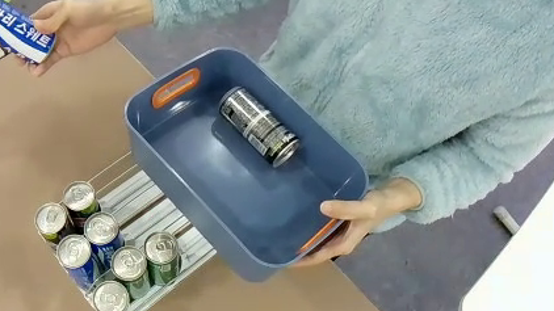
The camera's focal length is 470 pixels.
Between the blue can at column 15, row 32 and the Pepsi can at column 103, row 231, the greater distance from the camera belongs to the Pepsi can.
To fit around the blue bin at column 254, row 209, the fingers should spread 20.4 cm.
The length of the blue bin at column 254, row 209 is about 29.4 cm.
